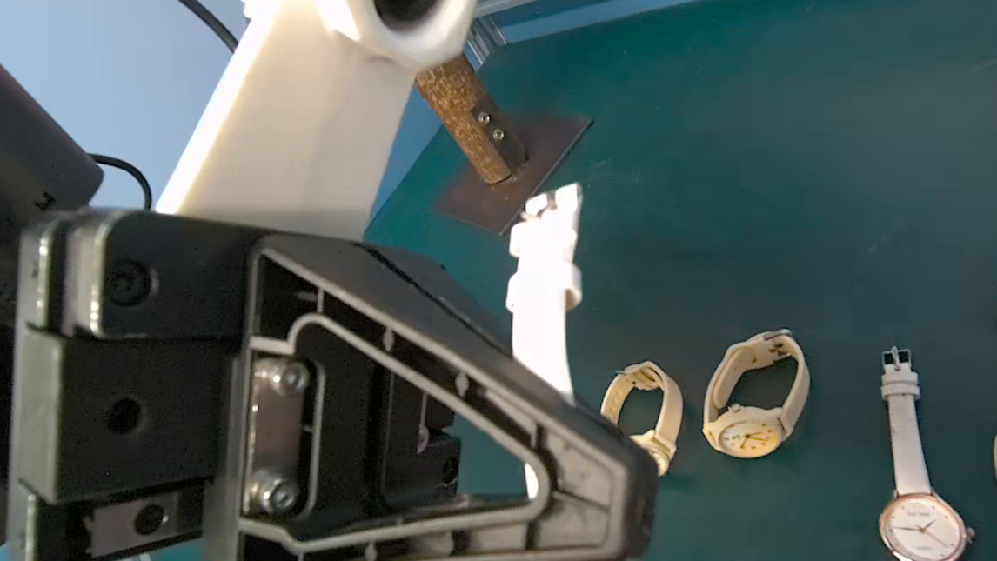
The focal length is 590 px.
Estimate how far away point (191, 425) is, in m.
0.11
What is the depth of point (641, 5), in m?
0.66
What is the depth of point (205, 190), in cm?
11.2
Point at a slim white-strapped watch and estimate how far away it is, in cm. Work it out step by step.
Location: (742, 430)
Edges: (730, 455), (784, 329)
Size in the image = sqrt((784 - 730)^2 + (455 - 329)^2) = 137 px
True size: about 7.5 cm
Distance from the camera = focal length * true size / size in the image = 590 * 7.5 / 137 = 32.3 cm
